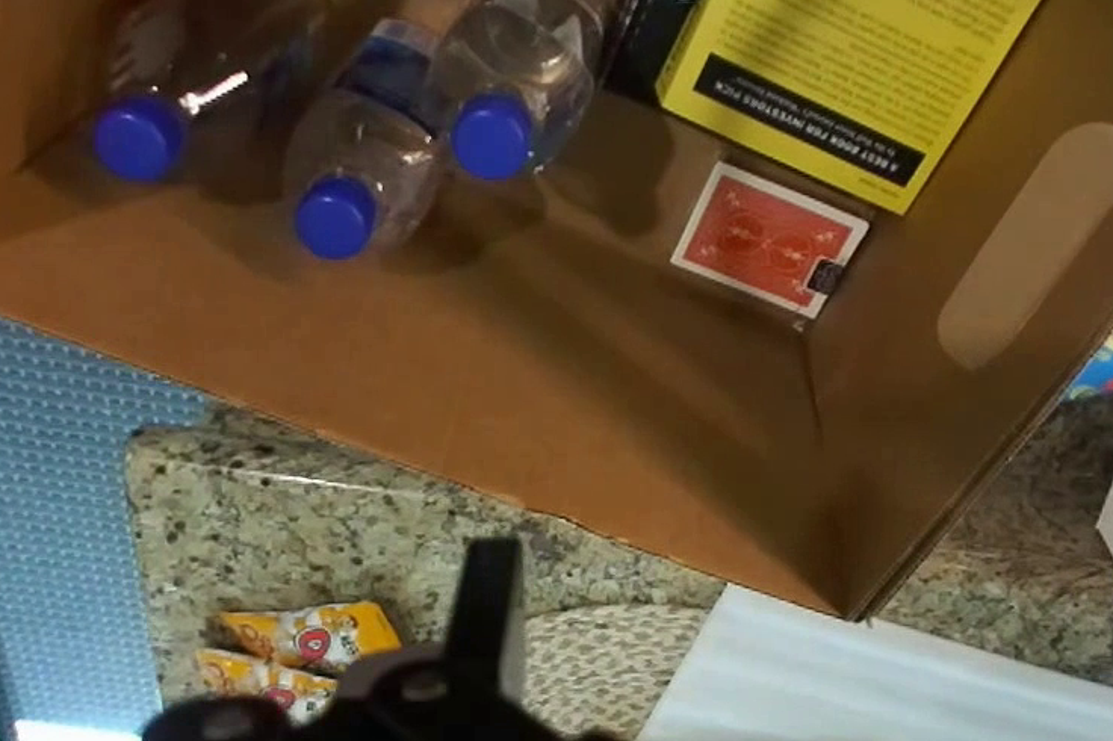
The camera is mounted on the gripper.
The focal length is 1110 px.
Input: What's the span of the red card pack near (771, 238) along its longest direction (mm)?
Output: My estimate is 90 millimeters.
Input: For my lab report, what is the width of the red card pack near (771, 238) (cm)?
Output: 6.3 centimeters, roughly.
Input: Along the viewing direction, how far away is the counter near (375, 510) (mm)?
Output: Its depth is about 623 millimeters.
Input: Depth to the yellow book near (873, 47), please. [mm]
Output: The yellow book near (873, 47) sits about 523 millimeters away.
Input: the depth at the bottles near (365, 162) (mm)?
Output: 466 millimeters or so.
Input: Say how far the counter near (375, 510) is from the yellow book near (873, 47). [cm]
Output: Roughly 35.4 centimeters in a straight line.
